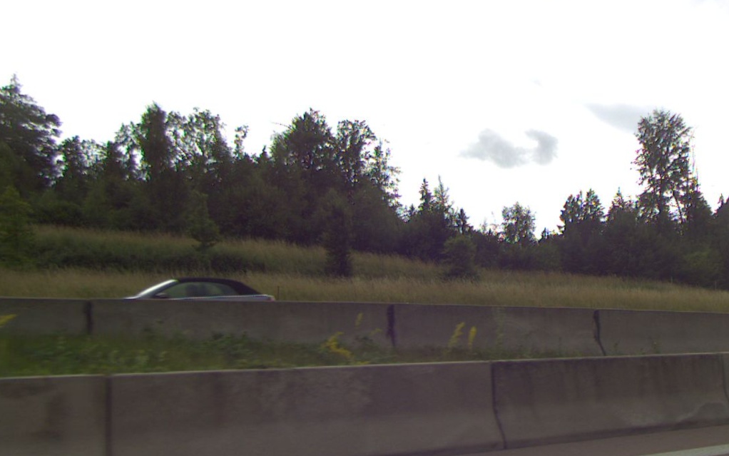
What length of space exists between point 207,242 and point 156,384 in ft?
105

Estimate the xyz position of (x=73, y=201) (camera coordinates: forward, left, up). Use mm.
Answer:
(54073, 20993, 1696)

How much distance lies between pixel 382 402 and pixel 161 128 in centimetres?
5577

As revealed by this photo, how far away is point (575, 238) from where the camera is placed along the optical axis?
71317 mm

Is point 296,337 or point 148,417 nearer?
point 148,417

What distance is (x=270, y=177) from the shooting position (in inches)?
2228

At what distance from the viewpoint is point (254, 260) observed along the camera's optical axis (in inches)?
1630

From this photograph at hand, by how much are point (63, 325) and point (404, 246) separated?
50.4 m

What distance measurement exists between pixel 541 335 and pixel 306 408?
4.99 meters

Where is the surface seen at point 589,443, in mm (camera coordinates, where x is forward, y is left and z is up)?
(6561, -2206, -2021)

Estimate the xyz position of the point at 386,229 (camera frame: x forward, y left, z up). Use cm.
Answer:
(5467, -183, -13)

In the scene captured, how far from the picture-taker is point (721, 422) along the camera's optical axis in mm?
7630

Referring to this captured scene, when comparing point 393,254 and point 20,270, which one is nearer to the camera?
point 20,270

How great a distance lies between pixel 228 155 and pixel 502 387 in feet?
168

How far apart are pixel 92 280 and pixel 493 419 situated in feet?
84.8

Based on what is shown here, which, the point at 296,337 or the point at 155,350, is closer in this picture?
the point at 155,350

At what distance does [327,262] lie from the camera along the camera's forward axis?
3956cm

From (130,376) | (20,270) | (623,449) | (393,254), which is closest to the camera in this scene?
(130,376)

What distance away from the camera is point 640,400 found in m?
7.56

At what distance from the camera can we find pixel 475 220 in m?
68.6

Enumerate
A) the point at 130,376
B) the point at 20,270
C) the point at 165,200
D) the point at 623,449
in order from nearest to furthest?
the point at 130,376, the point at 623,449, the point at 20,270, the point at 165,200

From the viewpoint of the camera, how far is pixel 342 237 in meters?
40.0

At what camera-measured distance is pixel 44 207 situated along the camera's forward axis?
5317 cm
